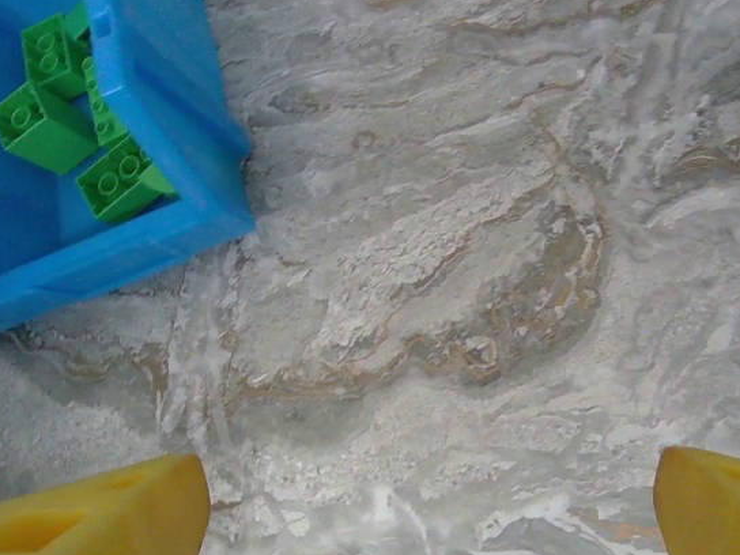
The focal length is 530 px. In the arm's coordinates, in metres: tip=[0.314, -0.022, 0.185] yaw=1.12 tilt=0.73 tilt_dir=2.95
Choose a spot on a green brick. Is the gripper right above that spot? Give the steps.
Green brick: at (41, 129)
Spot straight below the gripper: (511, 440)
Gap right in the image ≈ -0.255 m
Gap up in the image ≈ 0.173 m
Image right, in the arm's axes = (cos(yaw), sin(yaw)) = (cos(1.12), sin(1.12)) = (0.436, 0.900)
Image up, in the arm's axes = (-sin(yaw), cos(yaw)) = (-0.900, 0.436)
Move = gap right × image right + gap up × image up = -0.255 × (0.436, 0.900) + 0.173 × (-0.900, 0.436) = (-0.267, -0.154) m
Target = tip + move = (0.314, -0.022) + (-0.267, -0.154) = (0.047, -0.176) m
Length of the move = √((-0.267)² + (-0.154)²) = 0.308 m
Lined up (within 0.02 m)? 0.308 ≥ 0.02, so no
